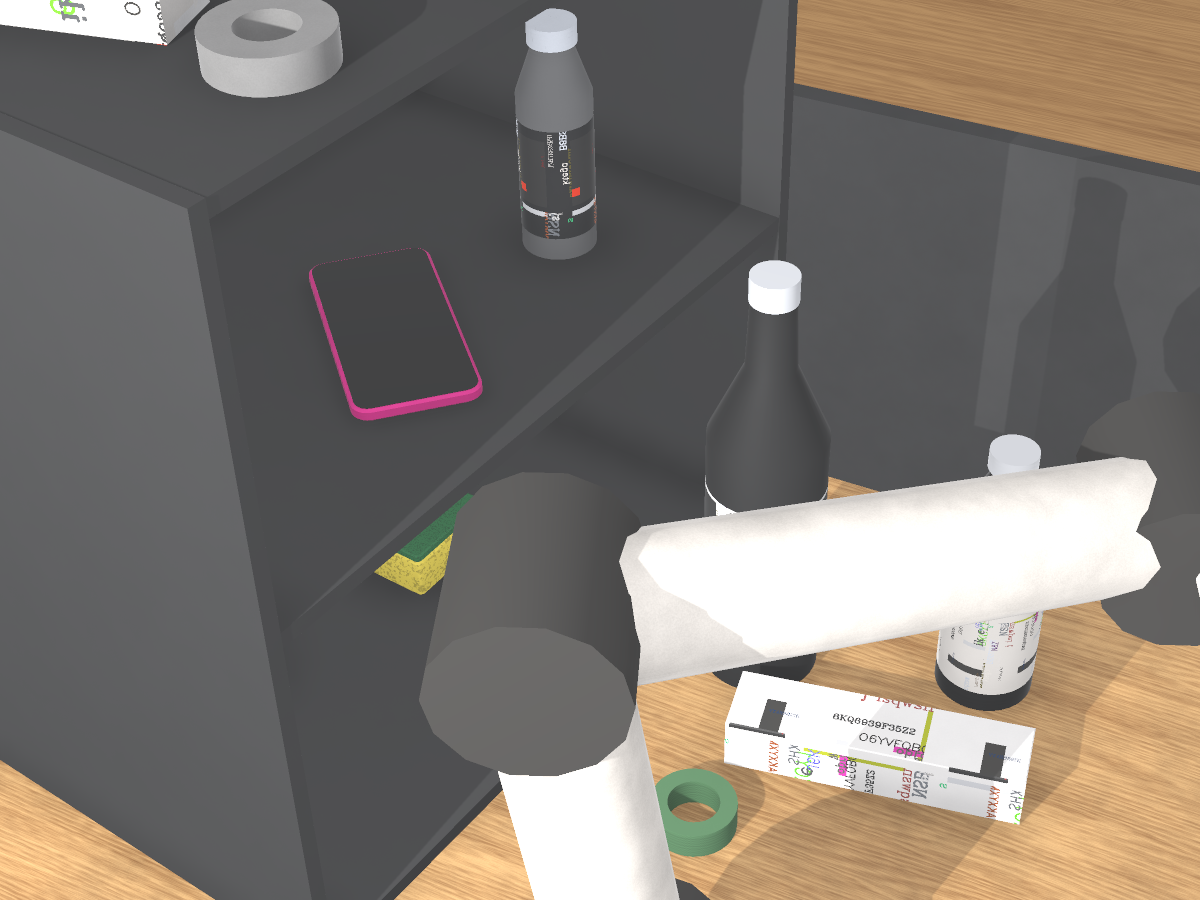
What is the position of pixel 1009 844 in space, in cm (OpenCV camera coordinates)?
(24.6, 23.7, 117.2)

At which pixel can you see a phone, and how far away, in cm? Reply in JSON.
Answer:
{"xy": [393, 334], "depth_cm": 113.6}

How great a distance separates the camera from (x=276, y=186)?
1.28m

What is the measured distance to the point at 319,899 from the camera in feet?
3.54

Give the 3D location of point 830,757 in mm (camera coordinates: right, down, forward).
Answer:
(141, 188, 1195)

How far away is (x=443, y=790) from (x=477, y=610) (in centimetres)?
46.6

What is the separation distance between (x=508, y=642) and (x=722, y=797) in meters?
0.46

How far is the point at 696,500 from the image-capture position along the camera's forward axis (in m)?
1.41

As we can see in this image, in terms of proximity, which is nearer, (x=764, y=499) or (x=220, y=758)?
(x=220, y=758)

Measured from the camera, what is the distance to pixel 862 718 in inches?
47.38

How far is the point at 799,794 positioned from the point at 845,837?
43mm

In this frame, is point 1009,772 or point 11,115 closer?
point 11,115

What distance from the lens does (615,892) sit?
2.855 ft

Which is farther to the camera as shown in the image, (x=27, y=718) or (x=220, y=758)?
(x=27, y=718)

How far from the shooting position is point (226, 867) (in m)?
1.12

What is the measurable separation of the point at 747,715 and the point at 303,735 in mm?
282

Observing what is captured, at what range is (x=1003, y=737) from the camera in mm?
1189

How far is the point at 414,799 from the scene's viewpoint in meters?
1.20
